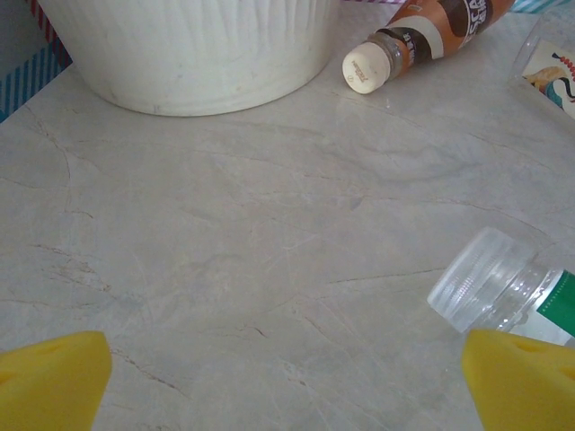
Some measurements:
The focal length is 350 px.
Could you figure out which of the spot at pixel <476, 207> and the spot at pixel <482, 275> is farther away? spot at pixel <476, 207>
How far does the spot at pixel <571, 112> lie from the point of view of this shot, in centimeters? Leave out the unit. 22.2
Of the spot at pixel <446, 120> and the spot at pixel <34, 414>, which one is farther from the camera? spot at pixel <446, 120>
